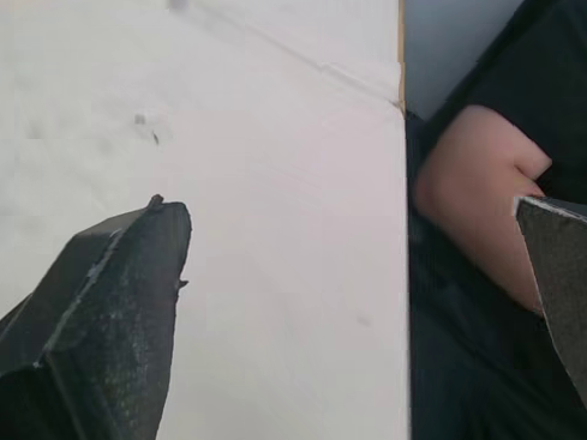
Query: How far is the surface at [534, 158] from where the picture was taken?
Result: around 45.1 centimetres
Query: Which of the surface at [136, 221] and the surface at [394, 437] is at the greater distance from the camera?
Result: the surface at [394, 437]
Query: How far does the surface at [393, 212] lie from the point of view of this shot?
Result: around 28.1 centimetres
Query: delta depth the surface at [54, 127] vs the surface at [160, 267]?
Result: around 12.6 centimetres
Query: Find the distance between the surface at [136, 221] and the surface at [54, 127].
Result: around 16.0 centimetres
